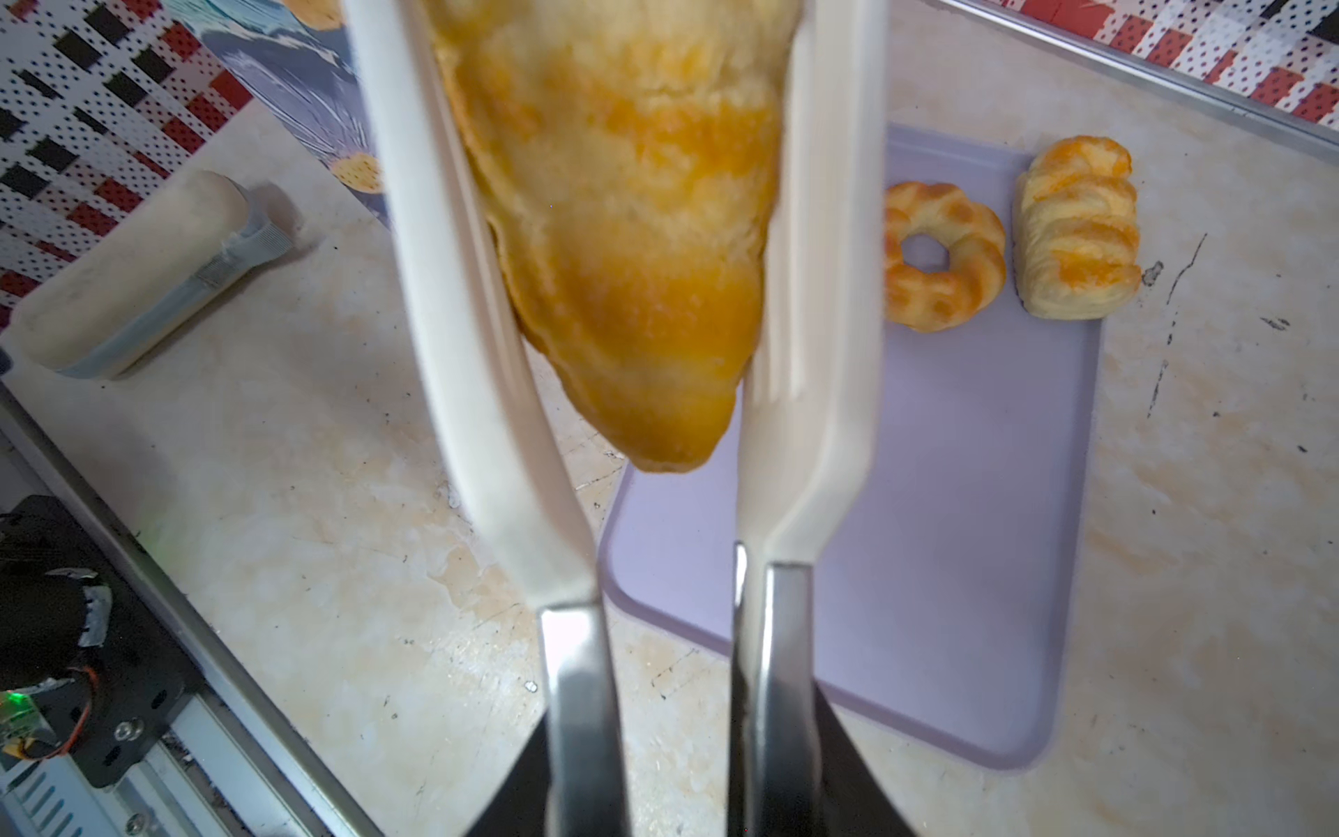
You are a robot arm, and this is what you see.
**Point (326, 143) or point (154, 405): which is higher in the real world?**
point (326, 143)

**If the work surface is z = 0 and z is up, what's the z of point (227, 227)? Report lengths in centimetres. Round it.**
4 centimeters

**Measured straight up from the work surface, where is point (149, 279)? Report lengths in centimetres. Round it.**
4 centimeters

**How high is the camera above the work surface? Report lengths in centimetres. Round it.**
31 centimeters

